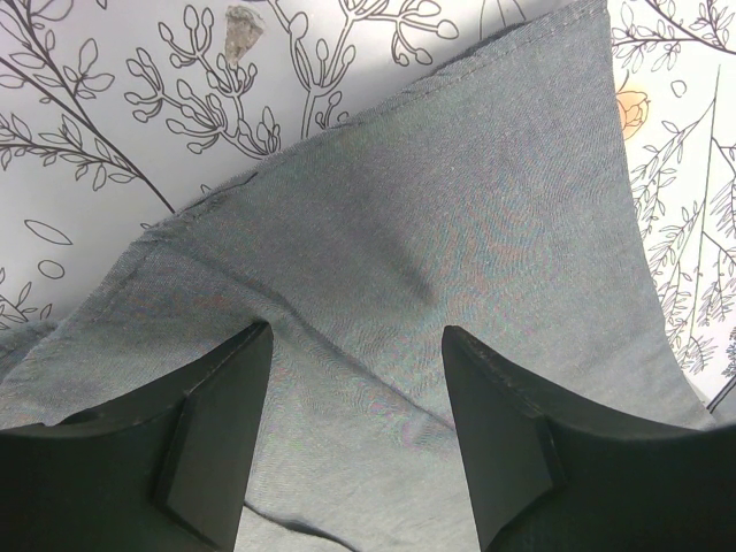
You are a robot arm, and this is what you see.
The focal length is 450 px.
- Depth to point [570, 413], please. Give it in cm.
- approximately 7.6 cm
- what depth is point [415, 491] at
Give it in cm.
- approximately 22.4 cm
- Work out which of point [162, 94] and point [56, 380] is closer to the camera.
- point [162, 94]
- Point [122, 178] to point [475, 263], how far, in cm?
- approximately 11.0 cm
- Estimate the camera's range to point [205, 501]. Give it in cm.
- approximately 9.0 cm
